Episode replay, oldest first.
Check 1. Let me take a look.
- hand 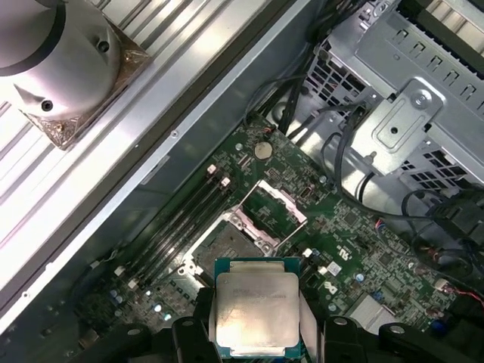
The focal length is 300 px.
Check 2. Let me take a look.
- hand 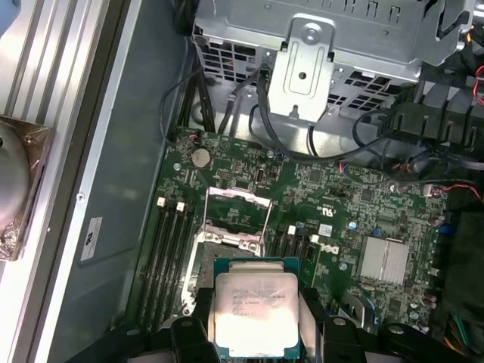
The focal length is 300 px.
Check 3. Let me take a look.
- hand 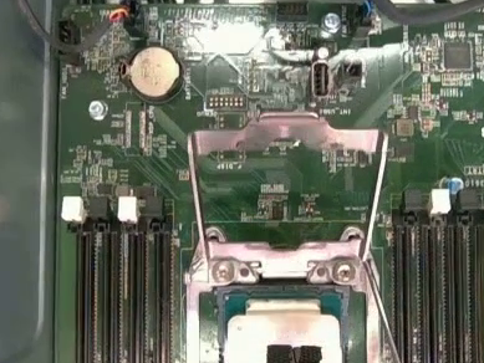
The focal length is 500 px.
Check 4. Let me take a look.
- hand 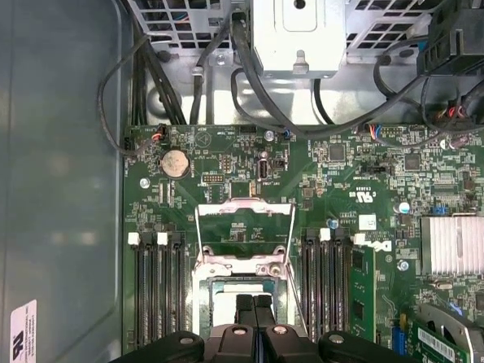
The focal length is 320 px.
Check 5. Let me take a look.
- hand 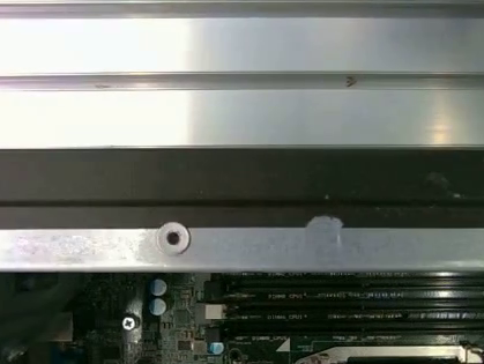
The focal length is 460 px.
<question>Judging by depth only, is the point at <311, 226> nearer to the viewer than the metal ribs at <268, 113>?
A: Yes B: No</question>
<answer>A</answer>
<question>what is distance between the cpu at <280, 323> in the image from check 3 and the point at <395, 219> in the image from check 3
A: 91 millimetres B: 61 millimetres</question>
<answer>B</answer>
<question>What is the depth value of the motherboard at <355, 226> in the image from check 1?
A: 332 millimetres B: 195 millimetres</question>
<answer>A</answer>
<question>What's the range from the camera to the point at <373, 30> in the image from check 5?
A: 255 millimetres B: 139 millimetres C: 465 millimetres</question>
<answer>A</answer>
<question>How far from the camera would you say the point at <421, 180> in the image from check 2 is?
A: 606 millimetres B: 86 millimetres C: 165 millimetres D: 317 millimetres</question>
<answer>D</answer>
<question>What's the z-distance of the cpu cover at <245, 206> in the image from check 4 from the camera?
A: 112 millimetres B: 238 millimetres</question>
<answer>B</answer>
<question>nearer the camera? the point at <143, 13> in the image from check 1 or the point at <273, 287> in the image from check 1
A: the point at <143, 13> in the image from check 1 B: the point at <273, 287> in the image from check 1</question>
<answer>B</answer>
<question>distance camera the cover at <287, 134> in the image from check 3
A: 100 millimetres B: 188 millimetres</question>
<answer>B</answer>
